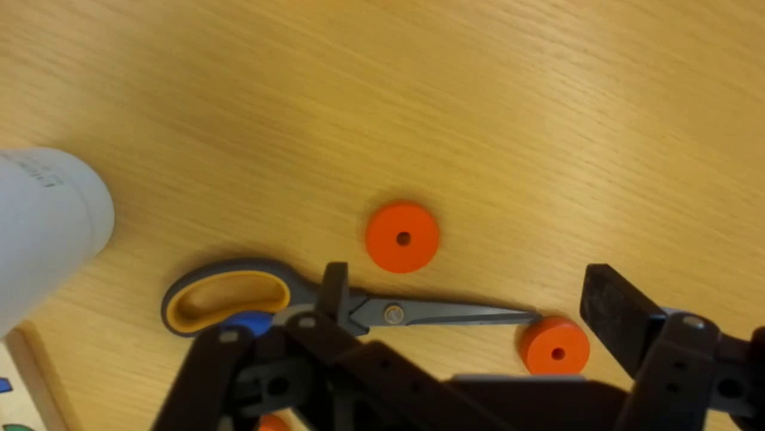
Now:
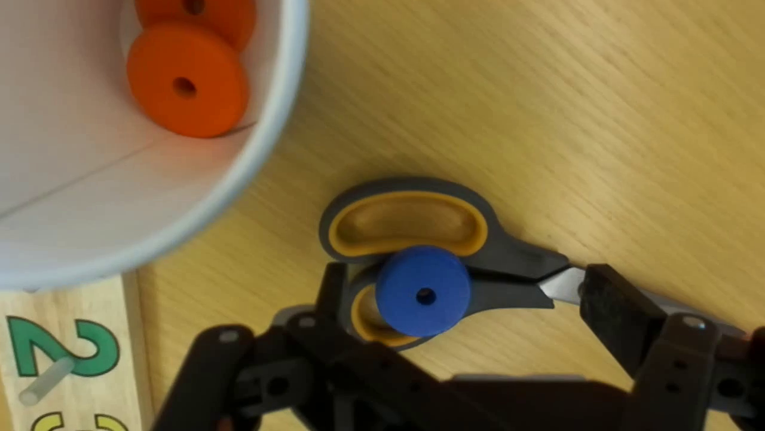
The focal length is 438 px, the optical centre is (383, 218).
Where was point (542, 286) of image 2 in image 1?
[354, 318]
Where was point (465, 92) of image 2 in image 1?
[241, 189]
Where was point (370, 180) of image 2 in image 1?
[193, 269]
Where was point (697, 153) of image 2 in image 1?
[443, 189]
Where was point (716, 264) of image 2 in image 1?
[497, 268]
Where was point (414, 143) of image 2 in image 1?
[217, 235]
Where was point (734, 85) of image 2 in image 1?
[451, 133]
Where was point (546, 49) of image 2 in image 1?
[291, 144]
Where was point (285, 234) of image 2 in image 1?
[144, 323]
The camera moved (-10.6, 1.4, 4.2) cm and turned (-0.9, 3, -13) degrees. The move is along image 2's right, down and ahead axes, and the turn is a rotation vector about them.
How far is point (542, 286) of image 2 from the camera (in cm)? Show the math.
In image 1: (354, 318)
Lens distortion: small
With the camera's turn undone = (354, 318) rotated by (0.9, -3, 13) degrees = (310, 300)
Parallax in x = 310 - 542 = -232 px
Pixels from centre = 310 - 383 = -73 px
Depth = (focal length * move right - pixels from centre * move ahead) / parallax = (438 * (-10.6) - (-73) * 4.2) / (-232) = (-4642.8 - (-306.6)) / (-232) = -4336.2 / (-232) = 18.7 cm
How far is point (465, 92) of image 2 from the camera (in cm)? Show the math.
In image 1: (241, 189)
Lens distortion: small
With the camera's turn undone = (241, 189) rotated by (0.9, -3, 13) degrees = (226, 147)
Parallax in x = 226 - 465 = -239 px
Pixels from centre = 226 - 383 = -157 px
Depth = (focal length * move right - pixels from centre * move ahead) / parallax = (438 * (-10.6) - (-157) * 4.2) / (-239) = (-4642.8 - (-659.4)) / (-239) = -3983.4 / (-239) = 16.7 cm
